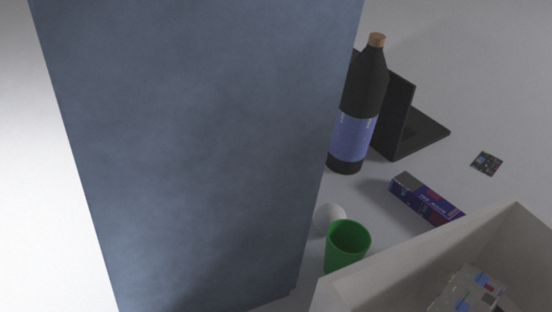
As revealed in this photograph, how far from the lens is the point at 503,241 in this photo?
68.6 centimetres

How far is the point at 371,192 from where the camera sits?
34.31 inches

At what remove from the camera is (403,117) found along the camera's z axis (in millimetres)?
855

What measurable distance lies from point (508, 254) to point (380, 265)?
11.41 inches

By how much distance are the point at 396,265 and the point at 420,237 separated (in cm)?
5.1

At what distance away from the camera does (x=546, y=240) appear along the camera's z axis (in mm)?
618

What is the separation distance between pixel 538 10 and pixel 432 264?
6.045 ft

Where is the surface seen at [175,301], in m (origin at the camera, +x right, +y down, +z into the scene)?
(-0.132, 0.191, 0.536)

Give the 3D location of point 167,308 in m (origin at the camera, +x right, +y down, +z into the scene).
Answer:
(-0.144, 0.202, 0.539)

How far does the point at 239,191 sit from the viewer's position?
0.451 metres

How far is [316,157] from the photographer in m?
0.469

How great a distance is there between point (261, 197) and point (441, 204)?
0.491 meters

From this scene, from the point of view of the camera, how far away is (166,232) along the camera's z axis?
0.442m

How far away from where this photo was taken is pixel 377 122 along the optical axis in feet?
3.051

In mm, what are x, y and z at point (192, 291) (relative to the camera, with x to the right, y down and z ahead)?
(-111, 180, 539)

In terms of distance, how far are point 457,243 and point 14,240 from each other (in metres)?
0.736

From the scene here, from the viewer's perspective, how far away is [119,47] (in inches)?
11.50
